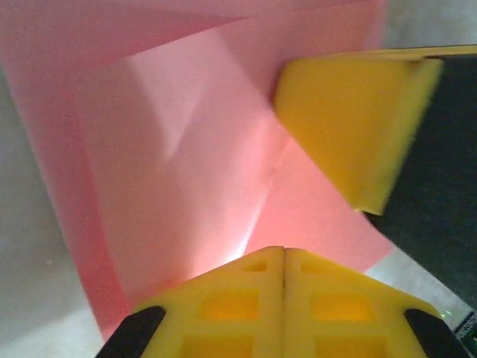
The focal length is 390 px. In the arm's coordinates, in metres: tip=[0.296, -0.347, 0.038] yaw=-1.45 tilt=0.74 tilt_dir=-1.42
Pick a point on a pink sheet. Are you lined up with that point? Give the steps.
Pink sheet: pixel (147, 14)
Going straight down, the gripper lands at: (235, 226)
Error right in the picture ≈ -0.017 m
Error up in the picture ≈ 0.059 m
Picture right, in the arm's axes = (cos(yaw), sin(yaw)) = (cos(-1.45), sin(-1.45)) = (0.121, -0.993)
Picture up, in the arm's axes = (-sin(yaw), cos(yaw)) = (0.993, 0.121)
Move = error right * picture right + error up * picture up = -0.017 * (0.121, -0.993) + 0.059 * (0.993, 0.121) = (0.057, 0.024) m
Target = tip + move = (0.296, -0.347) + (0.057, 0.024) = (0.353, -0.323) m
Distance to move = sqrt(0.057^2 + 0.024^2) = 0.062 m
Lined up (within 0.02 m)? 0.062 >= 0.02, so no
